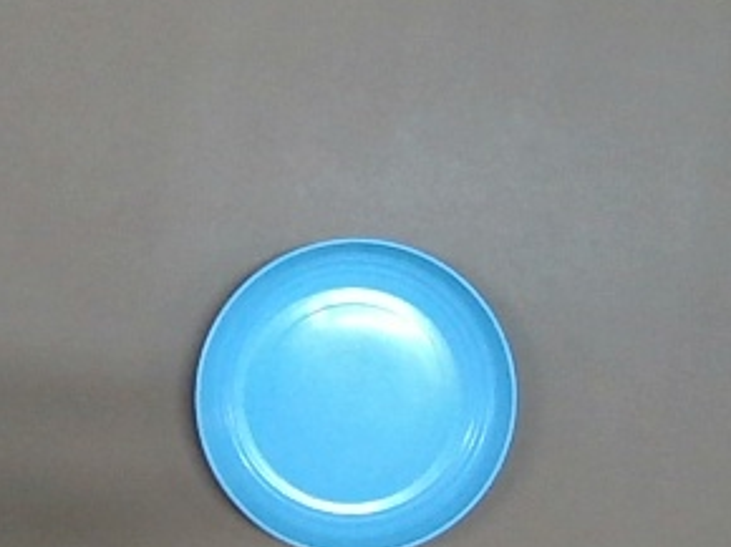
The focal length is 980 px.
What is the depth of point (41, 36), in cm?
61.5
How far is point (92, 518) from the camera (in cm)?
63.0
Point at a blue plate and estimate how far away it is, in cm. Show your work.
Pixel: (356, 376)
Endpoints: (197, 398), (518, 398)
Span in the image = 518 - 197 = 321 px
Actual span ~ 19.8 cm
Depth = focal length * actual span / span in the image = 980 * 19.8 / 321 = 60.4 cm
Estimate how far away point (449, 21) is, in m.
0.614
